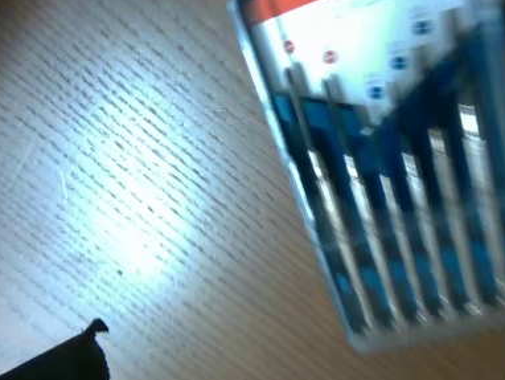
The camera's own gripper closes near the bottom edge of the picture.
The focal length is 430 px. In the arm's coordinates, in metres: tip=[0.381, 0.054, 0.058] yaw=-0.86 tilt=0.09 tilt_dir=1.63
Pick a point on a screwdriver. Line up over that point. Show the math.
Screwdriver: at (320, 174)
Spot straight below the gripper: (321, 235)
Error right in the image ≈ 0.000 m
Error up in the image ≈ 0.024 m
Image right, in the arm's axes = (cos(yaw), sin(yaw)) = (cos(-0.86), sin(-0.86)) = (0.652, -0.758)
Image up, in the arm's axes = (-sin(yaw), cos(yaw)) = (0.758, 0.652)
Move = error right × image right + error up × image up = 0.000 × (0.652, -0.758) + 0.024 × (0.758, 0.652) = (0.018, 0.016) m
Target = tip + move = (0.381, 0.054) + (0.018, 0.016) = (0.399, 0.070) m
Distance to move = √(0.018² + 0.016²) = 0.024 m
Lined up already (within 0.02 m)? 0.024 ≥ 0.02, so no
